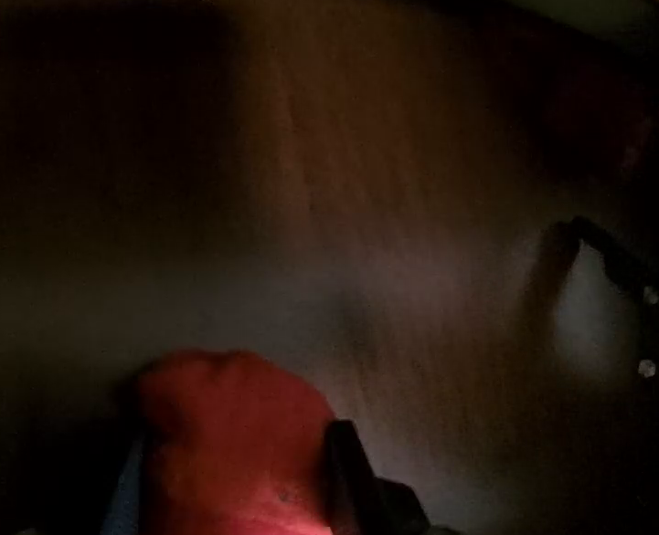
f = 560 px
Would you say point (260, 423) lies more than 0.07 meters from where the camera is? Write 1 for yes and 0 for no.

1

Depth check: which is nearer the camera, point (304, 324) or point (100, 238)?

point (100, 238)

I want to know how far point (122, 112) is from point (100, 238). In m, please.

0.034 meters

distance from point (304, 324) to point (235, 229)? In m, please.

0.030 meters

